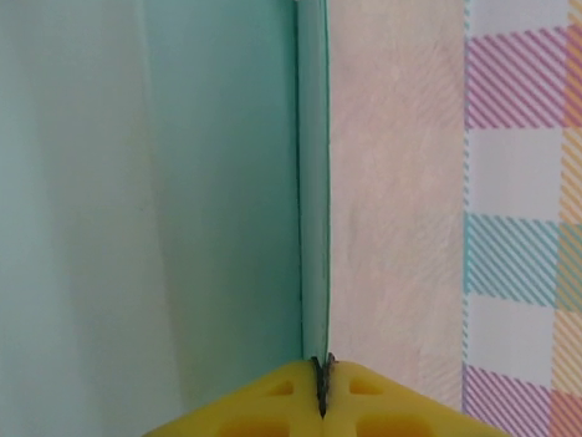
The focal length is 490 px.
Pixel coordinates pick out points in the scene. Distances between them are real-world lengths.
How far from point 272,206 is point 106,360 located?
0.049 meters

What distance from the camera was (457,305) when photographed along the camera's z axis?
0.477 metres

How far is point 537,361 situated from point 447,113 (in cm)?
27.2

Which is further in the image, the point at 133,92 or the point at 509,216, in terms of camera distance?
the point at 509,216

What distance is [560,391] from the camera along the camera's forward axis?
0.479m

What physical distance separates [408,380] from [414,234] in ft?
0.417

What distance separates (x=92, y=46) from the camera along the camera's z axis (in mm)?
76

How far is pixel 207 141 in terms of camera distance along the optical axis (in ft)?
0.259

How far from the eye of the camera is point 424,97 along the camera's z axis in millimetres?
387

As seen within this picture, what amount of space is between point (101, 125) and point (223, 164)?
0.067 feet

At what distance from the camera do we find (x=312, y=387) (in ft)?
0.259

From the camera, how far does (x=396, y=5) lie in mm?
342

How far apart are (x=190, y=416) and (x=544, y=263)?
46.7cm

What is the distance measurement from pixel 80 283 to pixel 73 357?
0.072 feet

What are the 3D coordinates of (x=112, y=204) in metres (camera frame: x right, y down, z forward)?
(-0.030, -0.002, 0.085)

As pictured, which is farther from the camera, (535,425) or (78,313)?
(535,425)

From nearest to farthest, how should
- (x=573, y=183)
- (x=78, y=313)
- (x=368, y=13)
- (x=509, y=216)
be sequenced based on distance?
(x=78, y=313), (x=368, y=13), (x=573, y=183), (x=509, y=216)

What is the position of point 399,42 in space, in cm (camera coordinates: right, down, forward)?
(8.0, -12.9, 35.1)

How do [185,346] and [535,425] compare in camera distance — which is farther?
[535,425]

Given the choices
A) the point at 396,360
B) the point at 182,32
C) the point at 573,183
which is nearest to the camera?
the point at 182,32

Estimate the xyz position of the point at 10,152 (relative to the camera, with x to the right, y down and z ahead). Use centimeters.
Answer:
(-5.6, -1.3, 10.0)

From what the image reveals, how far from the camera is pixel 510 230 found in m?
0.475

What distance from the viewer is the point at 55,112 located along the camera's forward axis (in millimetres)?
86
